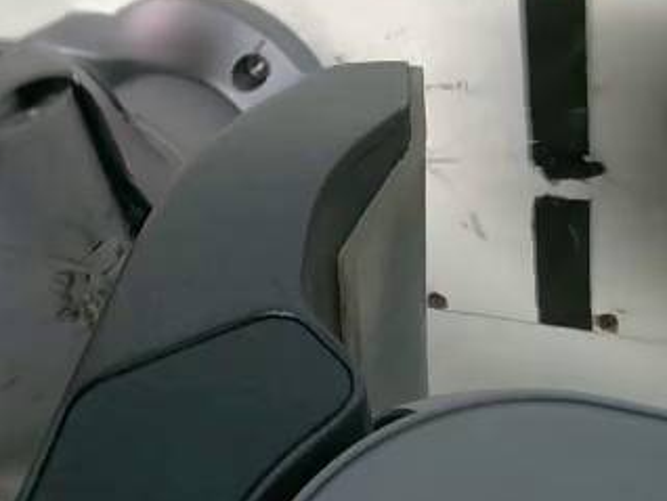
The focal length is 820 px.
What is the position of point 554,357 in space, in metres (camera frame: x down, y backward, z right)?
(0.039, -0.301, 0.082)

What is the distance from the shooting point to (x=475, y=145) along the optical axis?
0.262m

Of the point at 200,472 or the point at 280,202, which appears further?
the point at 280,202

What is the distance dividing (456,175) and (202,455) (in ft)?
0.706

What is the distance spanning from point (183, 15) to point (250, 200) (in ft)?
0.646

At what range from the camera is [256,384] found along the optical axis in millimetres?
71

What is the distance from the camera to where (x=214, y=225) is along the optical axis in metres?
0.087

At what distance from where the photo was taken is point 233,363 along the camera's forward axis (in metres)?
0.073

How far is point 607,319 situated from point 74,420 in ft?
0.786

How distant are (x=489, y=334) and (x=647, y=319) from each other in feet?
0.194

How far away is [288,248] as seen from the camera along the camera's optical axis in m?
0.083

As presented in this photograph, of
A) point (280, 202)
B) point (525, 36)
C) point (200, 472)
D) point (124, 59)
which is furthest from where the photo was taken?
point (124, 59)

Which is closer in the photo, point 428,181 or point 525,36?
point 525,36

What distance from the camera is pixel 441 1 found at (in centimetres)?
23.7

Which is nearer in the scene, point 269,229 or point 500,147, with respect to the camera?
point 269,229

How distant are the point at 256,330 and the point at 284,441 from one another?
0.012 meters

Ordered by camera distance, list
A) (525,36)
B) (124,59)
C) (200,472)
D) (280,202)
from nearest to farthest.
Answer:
1. (200,472)
2. (280,202)
3. (525,36)
4. (124,59)

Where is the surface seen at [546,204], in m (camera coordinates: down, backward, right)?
(-0.015, -0.264, 0.070)

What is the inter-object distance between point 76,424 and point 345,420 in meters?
0.023

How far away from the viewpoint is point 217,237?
3.38 inches

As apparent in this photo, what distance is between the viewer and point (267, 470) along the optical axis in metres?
0.065

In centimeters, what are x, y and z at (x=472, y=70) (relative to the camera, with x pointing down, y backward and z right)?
(-5.6, -24.7, 4.3)

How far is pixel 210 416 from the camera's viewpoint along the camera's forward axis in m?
0.070
